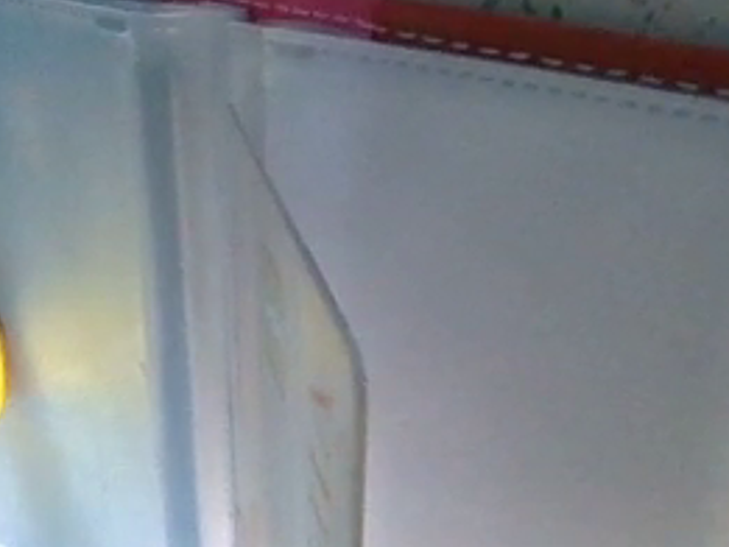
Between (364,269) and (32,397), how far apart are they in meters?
0.068

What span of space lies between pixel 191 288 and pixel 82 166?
0.064ft

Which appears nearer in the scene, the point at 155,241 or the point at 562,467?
the point at 562,467

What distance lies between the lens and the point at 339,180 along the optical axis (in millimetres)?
106

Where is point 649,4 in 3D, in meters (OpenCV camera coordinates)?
(0.023, -0.022, 0.091)

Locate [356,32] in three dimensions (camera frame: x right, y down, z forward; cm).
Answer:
(-0.1, -2.3, 10.6)

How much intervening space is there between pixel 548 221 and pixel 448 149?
0.037ft

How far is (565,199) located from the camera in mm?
90

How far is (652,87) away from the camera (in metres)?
0.088

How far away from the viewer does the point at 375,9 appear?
0.106 meters

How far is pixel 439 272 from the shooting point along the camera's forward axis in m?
0.101

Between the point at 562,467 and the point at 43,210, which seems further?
the point at 43,210

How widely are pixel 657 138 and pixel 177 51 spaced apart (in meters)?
0.054

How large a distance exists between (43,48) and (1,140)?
1.6cm

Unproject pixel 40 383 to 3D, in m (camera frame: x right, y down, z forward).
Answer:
(-0.045, 0.015, 0.149)

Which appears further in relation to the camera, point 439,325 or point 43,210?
point 43,210

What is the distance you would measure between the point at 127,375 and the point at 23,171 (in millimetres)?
28

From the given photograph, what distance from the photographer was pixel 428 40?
0.101 m

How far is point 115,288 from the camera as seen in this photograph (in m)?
0.132

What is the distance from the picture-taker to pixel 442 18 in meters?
0.101

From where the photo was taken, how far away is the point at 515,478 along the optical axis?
10.2 centimetres
